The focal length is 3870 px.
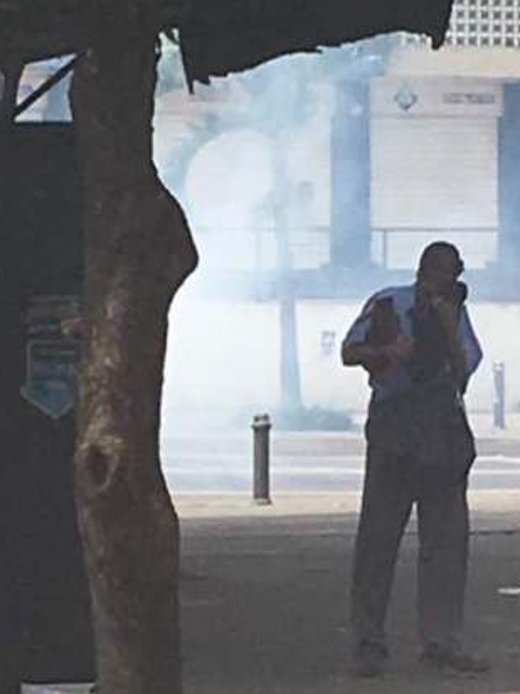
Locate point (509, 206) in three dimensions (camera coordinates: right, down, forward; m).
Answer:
(4.67, -2.64, 72.74)

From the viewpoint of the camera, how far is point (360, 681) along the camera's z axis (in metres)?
16.5

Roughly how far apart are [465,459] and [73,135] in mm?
4639

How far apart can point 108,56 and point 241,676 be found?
6.76 metres

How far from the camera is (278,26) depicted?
14.4m

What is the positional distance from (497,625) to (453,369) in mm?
3330

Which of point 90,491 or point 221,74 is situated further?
point 221,74

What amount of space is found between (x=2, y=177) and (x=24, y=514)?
110 centimetres

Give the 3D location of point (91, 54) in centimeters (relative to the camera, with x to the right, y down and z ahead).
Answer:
(-46, -79, 1050)

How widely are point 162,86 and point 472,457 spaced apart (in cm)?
5270

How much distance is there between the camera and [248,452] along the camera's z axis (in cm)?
4902

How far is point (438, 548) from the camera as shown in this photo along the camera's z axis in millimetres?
16813

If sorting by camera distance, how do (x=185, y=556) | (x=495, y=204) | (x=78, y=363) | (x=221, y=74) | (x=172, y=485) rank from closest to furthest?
(x=78, y=363), (x=221, y=74), (x=185, y=556), (x=172, y=485), (x=495, y=204)

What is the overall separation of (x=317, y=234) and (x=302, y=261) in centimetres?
123

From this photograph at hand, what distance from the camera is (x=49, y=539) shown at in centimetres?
1266

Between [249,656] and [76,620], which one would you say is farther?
[249,656]

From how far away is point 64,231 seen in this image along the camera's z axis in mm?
12773

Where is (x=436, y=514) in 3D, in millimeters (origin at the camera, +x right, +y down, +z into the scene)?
(762, 722, 16706)

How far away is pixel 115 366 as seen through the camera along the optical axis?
34.3 ft

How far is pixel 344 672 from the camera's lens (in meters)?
16.9

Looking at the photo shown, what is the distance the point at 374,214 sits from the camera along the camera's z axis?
72.3m

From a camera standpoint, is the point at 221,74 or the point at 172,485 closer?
the point at 221,74

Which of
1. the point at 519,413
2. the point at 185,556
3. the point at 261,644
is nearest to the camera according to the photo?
the point at 261,644
